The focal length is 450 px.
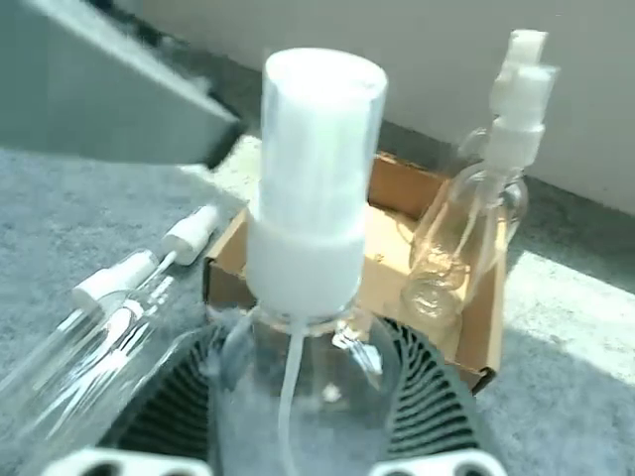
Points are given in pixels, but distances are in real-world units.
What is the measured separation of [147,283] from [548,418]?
231 mm

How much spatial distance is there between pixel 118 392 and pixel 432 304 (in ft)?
0.598

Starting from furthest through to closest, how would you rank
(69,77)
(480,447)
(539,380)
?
1. (539,380)
2. (69,77)
3. (480,447)

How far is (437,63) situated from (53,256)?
13.48 inches

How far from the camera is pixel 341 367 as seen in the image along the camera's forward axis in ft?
0.327

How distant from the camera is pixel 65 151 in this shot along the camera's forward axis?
0.393 feet

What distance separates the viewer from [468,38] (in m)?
0.386

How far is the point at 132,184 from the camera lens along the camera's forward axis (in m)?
0.316

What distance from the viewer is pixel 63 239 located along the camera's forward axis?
269 millimetres

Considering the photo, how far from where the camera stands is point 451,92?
1.368 ft

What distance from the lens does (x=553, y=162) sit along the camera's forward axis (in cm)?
41.4

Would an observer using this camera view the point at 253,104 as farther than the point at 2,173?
Yes

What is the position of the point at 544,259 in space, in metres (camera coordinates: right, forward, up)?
(0.164, 0.342, -0.016)

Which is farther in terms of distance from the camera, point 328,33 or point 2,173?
point 328,33

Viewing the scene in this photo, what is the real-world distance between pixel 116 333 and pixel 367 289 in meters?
0.145

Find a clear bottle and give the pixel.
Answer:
(299, 377)

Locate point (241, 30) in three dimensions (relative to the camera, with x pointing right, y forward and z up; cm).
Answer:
(-9.1, 46.9, 21.8)

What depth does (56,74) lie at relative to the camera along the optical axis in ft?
0.346
